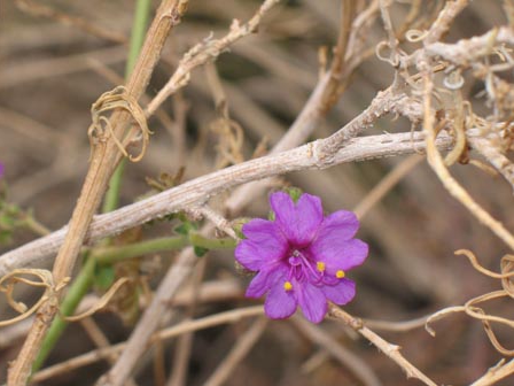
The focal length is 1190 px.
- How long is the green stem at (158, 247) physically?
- 0.9 in or so.
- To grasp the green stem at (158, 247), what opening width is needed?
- Looks like 0.1 in.
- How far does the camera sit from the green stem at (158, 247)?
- It's 7.5 in away.
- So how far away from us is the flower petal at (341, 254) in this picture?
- Estimated at 6.6 in.
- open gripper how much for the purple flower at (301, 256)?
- I'd say 0.7 in.
